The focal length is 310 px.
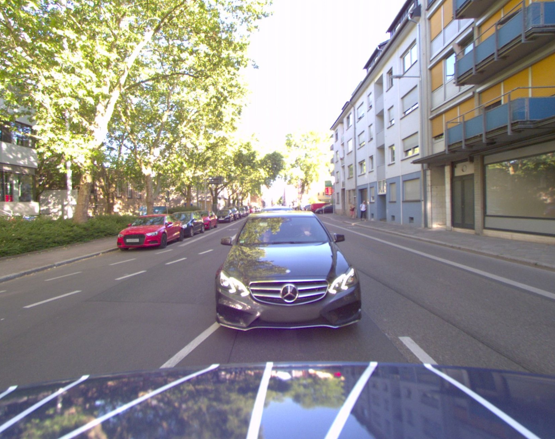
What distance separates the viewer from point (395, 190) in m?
22.5

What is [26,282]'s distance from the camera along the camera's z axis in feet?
25.5

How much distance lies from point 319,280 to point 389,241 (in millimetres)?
11135

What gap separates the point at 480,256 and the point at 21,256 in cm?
1508

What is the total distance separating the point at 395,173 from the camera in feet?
72.3

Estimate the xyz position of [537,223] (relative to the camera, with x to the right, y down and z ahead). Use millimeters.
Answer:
(8702, 102, 10515)

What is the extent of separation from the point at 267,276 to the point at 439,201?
16179mm

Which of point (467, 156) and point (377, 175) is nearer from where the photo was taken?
point (467, 156)

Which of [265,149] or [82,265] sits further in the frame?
[265,149]

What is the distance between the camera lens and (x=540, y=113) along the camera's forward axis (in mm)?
9128

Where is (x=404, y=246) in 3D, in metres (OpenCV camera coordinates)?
(5.01, 1.06, 12.32)

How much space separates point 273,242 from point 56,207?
39.8m

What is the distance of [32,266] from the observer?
9.32 meters

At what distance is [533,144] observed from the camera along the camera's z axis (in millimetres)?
10368

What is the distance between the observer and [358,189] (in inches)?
1261

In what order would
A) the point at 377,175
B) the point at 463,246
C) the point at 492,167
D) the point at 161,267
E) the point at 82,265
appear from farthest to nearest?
1. the point at 377,175
2. the point at 492,167
3. the point at 463,246
4. the point at 82,265
5. the point at 161,267

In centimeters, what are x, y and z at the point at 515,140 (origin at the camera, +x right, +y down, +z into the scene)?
(786, -263, 1027)

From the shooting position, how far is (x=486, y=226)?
1296cm

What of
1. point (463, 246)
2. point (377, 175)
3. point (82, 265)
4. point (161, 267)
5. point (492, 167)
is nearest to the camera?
point (161, 267)

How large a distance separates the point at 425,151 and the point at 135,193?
4806 cm

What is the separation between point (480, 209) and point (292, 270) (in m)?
12.4

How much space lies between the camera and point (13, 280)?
7.72 m
